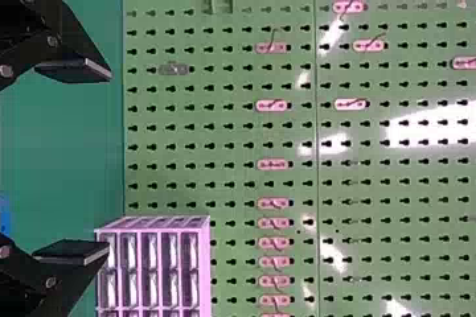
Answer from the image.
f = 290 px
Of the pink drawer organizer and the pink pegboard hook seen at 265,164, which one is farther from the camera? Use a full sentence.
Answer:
From the camera's viewpoint, the farther of the pink pegboard hook seen at 265,164 and the pink drawer organizer is the pink pegboard hook.
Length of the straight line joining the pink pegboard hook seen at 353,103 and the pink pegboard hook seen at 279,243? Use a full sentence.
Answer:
In the real scene, the pink pegboard hook seen at 353,103 and the pink pegboard hook seen at 279,243 are separated by 405 millimeters, point to point.
